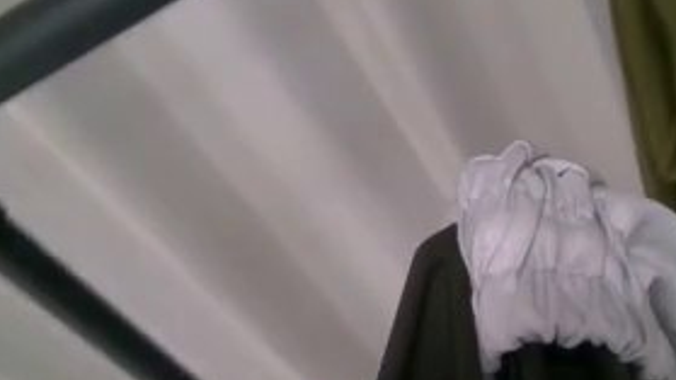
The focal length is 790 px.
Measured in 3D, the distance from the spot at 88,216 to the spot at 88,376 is 35.7 cm.
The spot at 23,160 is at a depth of 103.8 cm.
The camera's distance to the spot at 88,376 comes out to 132.4 cm.
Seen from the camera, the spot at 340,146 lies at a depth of 112.2 cm.
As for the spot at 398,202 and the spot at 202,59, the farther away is the spot at 398,202.
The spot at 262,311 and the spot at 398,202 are 27.8 cm apart.
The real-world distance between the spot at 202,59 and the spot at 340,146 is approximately 22.5 cm.
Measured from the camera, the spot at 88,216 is 110.6 cm away.
